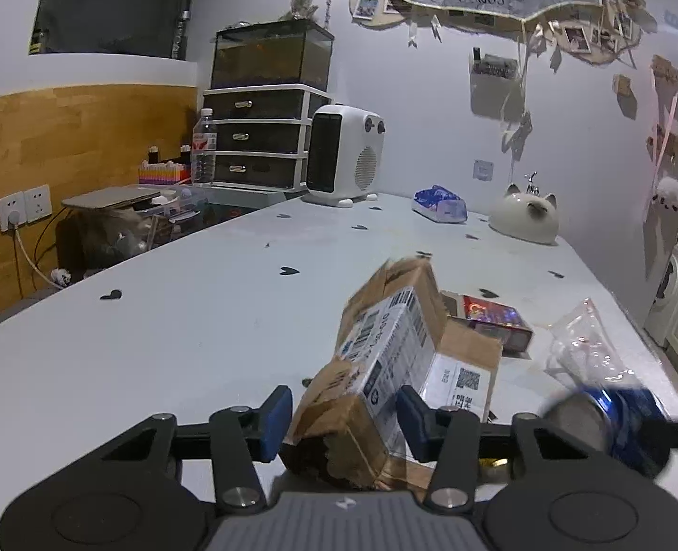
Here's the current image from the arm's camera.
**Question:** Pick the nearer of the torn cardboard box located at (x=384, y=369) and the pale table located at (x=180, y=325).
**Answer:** The torn cardboard box

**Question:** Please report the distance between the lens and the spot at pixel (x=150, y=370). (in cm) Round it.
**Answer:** 23 centimeters

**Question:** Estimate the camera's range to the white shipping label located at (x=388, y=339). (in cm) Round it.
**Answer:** 15 centimeters

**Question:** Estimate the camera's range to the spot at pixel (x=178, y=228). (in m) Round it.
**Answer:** 0.78 meters

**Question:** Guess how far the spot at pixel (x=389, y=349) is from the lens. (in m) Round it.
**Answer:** 0.15 meters

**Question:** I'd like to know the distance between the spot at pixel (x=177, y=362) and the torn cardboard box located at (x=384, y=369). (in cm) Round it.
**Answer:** 18 centimeters

